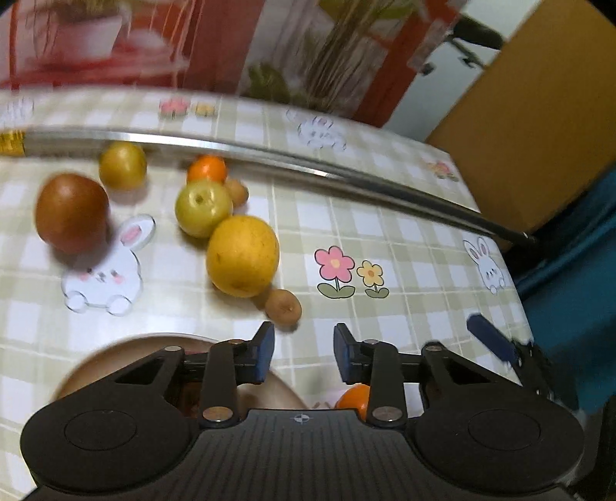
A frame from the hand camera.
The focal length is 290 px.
From the camera's point of view, is the long metal rod near (x=270, y=154) more than 6in away?
A: No B: Yes
-> B
Does the beige plate near (x=116, y=355) appear deeper in the image than the small brown fruit near (x=284, y=306)?
A: Yes B: No
-> B
In terms of depth, which comes first from the camera: the yellow-green fruit near (x=123, y=165) or the tangerine near (x=207, y=168)?
A: the yellow-green fruit B: the tangerine
-> A
Depth order question: does the red-brown fruit near (x=71, y=212) come after the green apple near (x=202, y=208) going away from the camera?
A: Yes B: No
-> B
Range to pixel (x=387, y=194)?
A: 12.9in B: 27.0in C: 56.6in D: 118.7in
-> A
